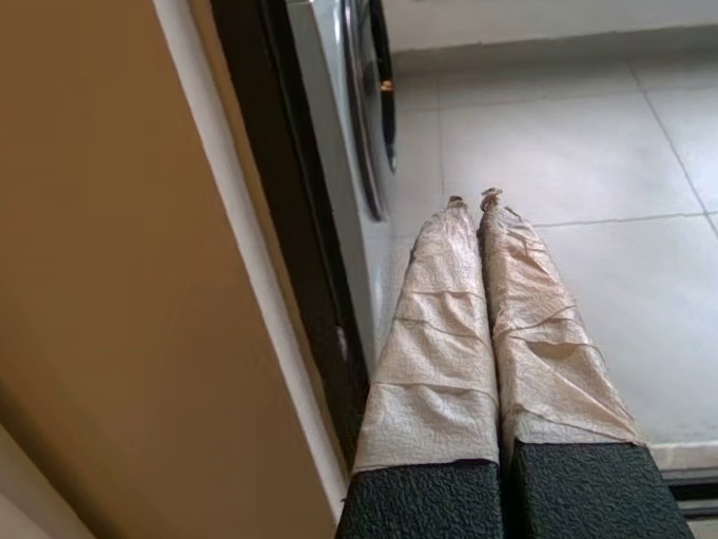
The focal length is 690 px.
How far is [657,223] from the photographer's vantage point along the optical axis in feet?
5.121

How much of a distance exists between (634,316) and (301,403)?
2.993 ft

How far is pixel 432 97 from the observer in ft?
7.106

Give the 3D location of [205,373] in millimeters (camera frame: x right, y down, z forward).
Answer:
(-146, 101, 675)

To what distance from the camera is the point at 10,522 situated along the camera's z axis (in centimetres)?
65.8

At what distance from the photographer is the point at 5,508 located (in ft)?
2.151

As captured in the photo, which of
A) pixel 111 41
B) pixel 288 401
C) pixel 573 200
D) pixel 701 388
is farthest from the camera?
pixel 573 200

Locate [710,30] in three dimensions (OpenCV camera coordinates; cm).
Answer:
(109.8, -74.8, 202.1)

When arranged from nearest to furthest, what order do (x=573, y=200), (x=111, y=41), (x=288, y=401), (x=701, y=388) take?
(x=111, y=41) → (x=288, y=401) → (x=701, y=388) → (x=573, y=200)

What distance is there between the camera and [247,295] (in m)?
0.604

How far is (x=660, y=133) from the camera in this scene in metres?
1.825

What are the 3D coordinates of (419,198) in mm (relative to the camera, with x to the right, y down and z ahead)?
(167, -191, 1820)

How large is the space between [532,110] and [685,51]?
0.535 meters

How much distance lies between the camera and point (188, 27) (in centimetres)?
49.7

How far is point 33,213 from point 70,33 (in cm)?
16.4

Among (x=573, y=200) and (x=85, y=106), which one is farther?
(x=573, y=200)

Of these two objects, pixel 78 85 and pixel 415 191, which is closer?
pixel 78 85

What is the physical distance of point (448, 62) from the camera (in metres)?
2.210

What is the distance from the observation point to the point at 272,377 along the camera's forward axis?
0.672 meters

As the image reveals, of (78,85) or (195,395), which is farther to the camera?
(195,395)

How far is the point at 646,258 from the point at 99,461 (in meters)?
1.199

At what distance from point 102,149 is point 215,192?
8.5 centimetres

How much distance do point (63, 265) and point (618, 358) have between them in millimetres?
1058
